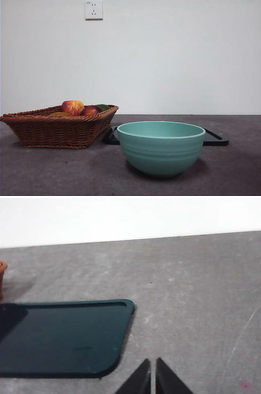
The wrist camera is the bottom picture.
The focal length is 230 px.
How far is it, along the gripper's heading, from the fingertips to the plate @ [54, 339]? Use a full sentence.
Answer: To be level with the plate @ [54, 339], the gripper must still advance 0.198 m.
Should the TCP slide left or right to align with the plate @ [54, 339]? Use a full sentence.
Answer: To bring the tool in line with the plate @ [54, 339], nudge it left.
